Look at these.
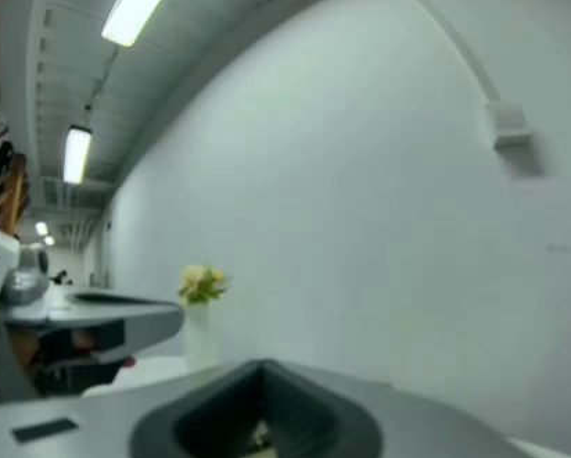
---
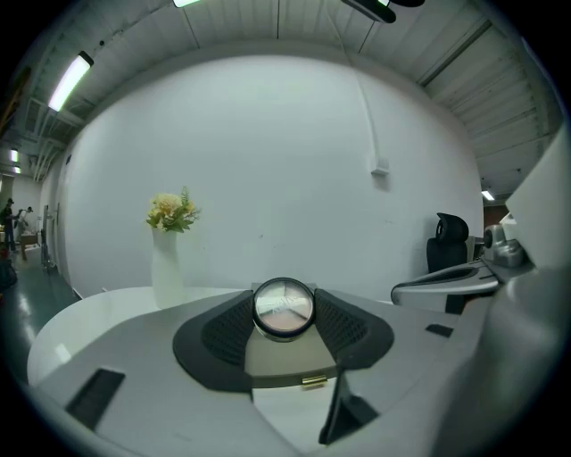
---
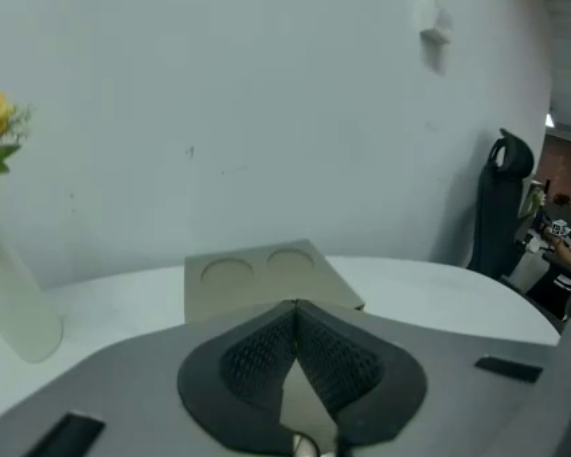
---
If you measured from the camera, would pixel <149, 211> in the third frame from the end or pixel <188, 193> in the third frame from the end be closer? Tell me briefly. Pixel <188, 193> in the third frame from the end, I think.
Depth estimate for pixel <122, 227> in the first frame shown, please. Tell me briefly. Pixel <122, 227> in the first frame shown sits about 1845 mm away.
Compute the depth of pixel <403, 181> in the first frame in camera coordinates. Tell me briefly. I'd estimate 459 mm.
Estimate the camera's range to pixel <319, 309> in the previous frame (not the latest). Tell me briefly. Its depth is about 85 mm.
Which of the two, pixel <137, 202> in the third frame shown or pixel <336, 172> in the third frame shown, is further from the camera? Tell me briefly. It's pixel <336, 172> in the third frame shown.
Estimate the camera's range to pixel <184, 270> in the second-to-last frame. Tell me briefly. Close to 496 mm.
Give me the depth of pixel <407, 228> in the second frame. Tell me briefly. The depth is 553 mm.
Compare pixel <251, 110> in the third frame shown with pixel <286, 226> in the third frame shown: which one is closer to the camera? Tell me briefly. Pixel <251, 110> in the third frame shown is closest.
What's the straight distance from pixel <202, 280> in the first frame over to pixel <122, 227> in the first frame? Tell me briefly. approx 2041 mm
